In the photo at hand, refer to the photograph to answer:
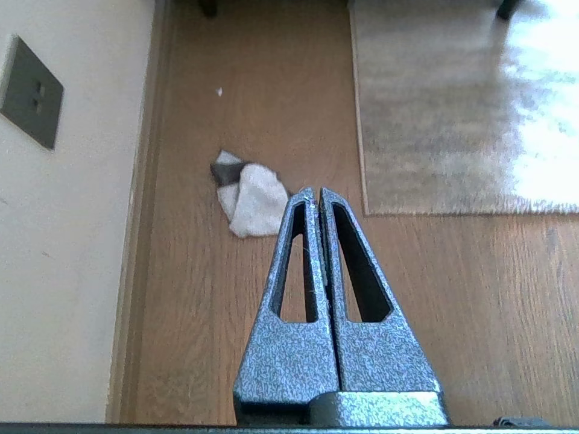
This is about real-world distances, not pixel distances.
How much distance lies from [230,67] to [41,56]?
46.3cm

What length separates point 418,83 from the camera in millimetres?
816

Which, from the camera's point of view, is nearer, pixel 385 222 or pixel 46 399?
pixel 46 399

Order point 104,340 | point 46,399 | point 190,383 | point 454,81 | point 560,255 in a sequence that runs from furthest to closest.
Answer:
point 454,81 > point 560,255 > point 190,383 > point 104,340 > point 46,399

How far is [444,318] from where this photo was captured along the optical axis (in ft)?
2.24

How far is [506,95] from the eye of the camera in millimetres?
808

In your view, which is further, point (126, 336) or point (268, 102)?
point (268, 102)

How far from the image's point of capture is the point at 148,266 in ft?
2.30

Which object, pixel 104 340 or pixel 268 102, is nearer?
pixel 104 340

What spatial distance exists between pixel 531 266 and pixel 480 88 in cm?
36.9

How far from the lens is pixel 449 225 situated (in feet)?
2.40

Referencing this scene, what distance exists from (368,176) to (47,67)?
0.54 metres

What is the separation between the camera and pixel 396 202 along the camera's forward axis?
739 mm

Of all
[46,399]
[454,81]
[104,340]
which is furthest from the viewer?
[454,81]

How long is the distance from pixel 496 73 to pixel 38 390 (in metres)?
0.95

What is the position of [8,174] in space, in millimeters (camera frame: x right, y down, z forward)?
(-266, -40, 364)

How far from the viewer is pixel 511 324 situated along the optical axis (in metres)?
0.68

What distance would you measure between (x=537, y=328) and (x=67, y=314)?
729mm

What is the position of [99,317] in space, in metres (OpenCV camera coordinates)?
(-0.272, 0.144, 0.552)

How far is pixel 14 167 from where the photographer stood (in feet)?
1.23

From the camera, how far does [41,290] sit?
41.4cm

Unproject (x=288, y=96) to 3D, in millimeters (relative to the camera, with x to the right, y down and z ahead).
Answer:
(-4, -247, 813)

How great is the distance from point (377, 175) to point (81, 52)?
0.52 meters
